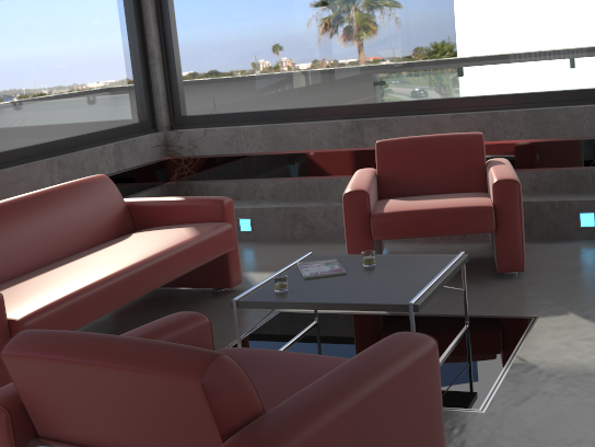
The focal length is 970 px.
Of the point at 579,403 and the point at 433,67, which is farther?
the point at 433,67

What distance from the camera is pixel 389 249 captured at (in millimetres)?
7631

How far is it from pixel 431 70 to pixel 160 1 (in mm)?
2618

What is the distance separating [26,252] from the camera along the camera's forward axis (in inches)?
231

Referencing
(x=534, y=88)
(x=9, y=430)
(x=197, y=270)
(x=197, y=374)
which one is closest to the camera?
(x=197, y=374)

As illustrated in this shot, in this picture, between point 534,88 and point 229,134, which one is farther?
point 229,134

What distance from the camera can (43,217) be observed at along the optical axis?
6.09 meters

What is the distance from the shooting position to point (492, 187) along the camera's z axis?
633cm

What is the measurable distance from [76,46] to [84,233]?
2293 millimetres

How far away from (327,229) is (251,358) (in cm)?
452

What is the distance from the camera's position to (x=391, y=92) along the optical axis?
8270 millimetres

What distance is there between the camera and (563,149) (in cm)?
761

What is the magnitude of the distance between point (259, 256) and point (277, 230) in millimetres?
565

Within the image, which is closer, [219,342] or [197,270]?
[219,342]

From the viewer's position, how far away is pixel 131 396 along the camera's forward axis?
2.72 m

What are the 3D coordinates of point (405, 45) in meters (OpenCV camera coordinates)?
(0.90, -1.49, 8.14)

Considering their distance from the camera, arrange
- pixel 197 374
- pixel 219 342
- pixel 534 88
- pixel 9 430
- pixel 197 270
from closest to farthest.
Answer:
pixel 197 374 → pixel 9 430 → pixel 219 342 → pixel 197 270 → pixel 534 88

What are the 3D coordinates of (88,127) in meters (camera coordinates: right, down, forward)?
(-1.76, -0.80, 8.17)

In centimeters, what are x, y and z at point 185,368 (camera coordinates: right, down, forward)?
(-30, 38, 257)

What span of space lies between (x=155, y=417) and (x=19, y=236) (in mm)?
3416

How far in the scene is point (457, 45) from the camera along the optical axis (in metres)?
7.96

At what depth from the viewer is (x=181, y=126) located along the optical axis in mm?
9055

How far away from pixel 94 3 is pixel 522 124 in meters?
3.73
